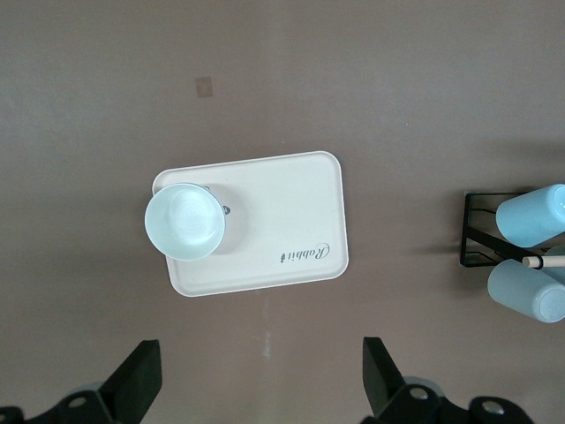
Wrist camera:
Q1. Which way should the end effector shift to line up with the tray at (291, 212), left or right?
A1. right

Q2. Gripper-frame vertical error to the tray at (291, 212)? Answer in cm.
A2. 3.2 up

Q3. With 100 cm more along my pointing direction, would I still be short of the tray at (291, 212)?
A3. nope

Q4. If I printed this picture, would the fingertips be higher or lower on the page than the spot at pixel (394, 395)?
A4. higher

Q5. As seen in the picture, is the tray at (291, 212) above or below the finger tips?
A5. above

